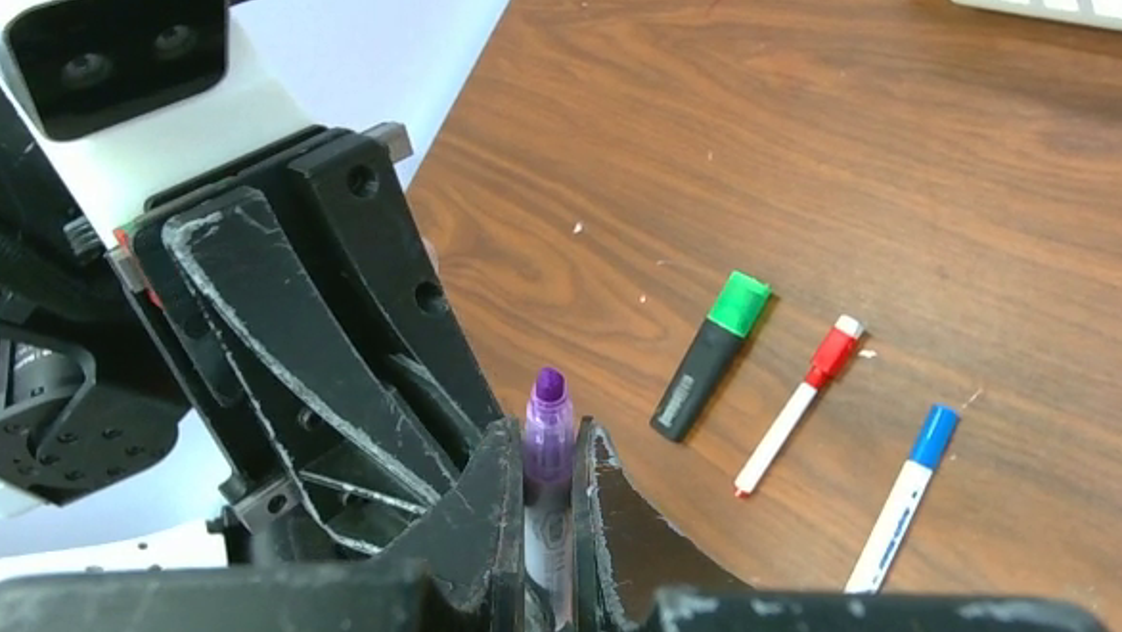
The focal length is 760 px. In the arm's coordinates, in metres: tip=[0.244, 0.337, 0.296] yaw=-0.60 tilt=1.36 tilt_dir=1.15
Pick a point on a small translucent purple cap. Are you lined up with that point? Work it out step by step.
Small translucent purple cap: pixel (552, 385)
Going straight down, the gripper lands at: (931, 578)
Gap right in the image ≈ 0.019 m, ignoring height (the point only appears left of the landing spot because of the viewpoint)
Gap up in the image ≈ 0.000 m
Image right, in the arm's axes = (cos(yaw), sin(yaw)) = (cos(-0.60), sin(-0.60)) = (0.825, -0.565)
Image up, in the arm's axes = (-sin(yaw), cos(yaw)) = (0.565, 0.825)
Move = gap right * image right + gap up * image up = 0.019 * (0.825, -0.565) + 0.000 * (0.565, 0.825) = (0.016, -0.011) m
Goal = tip + move = (0.244, 0.337) + (0.016, -0.011) = (0.260, 0.326) m
Distance to move = sqrt(0.016^2 + (-0.011)^2) = 0.019 m
Lined up (within 0.02 m)? 0.019 < 0.02, so yes
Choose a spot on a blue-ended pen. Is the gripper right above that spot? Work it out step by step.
Blue-ended pen: pixel (889, 533)
Going straight down, the gripper lands at: (931, 578)
Gap right in the image ≈ -0.013 m
Gap up in the image ≈ 0.021 m
Image right, in the arm's axes = (cos(yaw), sin(yaw)) = (cos(-0.60), sin(-0.60)) = (0.825, -0.565)
Image up, in the arm's axes = (-sin(yaw), cos(yaw)) = (0.565, 0.825)
Move = gap right * image right + gap up * image up = -0.013 * (0.825, -0.565) + 0.021 * (0.565, 0.825) = (0.001, 0.025) m
Goal = tip + move = (0.244, 0.337) + (0.001, 0.025) = (0.245, 0.362) m
Distance to move = sqrt(0.001^2 + 0.025^2) = 0.025 m
Lined up (within 0.02 m)? 0.025 >= 0.02, so no
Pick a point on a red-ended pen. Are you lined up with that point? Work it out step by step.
Red-ended pen: pixel (841, 338)
Going straight down, the gripper lands at: (931, 578)
Gap right in the image ≈ -0.018 m
Gap up in the image ≈ 0.121 m
Image right, in the arm's axes = (cos(yaw), sin(yaw)) = (cos(-0.60), sin(-0.60)) = (0.825, -0.565)
Image up, in the arm's axes = (-sin(yaw), cos(yaw)) = (0.565, 0.825)
Move = gap right * image right + gap up * image up = -0.018 * (0.825, -0.565) + 0.121 * (0.565, 0.825) = (0.054, 0.110) m
Goal = tip + move = (0.244, 0.337) + (0.054, 0.110) = (0.298, 0.447) m
Distance to move = sqrt(0.054^2 + 0.110^2) = 0.123 m
Lined up (within 0.02 m)? 0.123 >= 0.02, so no
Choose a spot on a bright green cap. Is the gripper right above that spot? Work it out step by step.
Bright green cap: pixel (743, 297)
Going straight down, the gripper lands at: (931, 578)
Gap right in the image ≈ -0.066 m
Gap up in the image ≈ 0.157 m
Image right, in the arm's axes = (cos(yaw), sin(yaw)) = (cos(-0.60), sin(-0.60)) = (0.825, -0.565)
Image up, in the arm's axes = (-sin(yaw), cos(yaw)) = (0.565, 0.825)
Move = gap right * image right + gap up * image up = -0.066 * (0.825, -0.565) + 0.157 * (0.565, 0.825) = (0.034, 0.167) m
Goal = tip + move = (0.244, 0.337) + (0.034, 0.167) = (0.278, 0.504) m
Distance to move = sqrt(0.034^2 + 0.167^2) = 0.170 m
Lined up (within 0.02 m)? 0.170 >= 0.02, so no
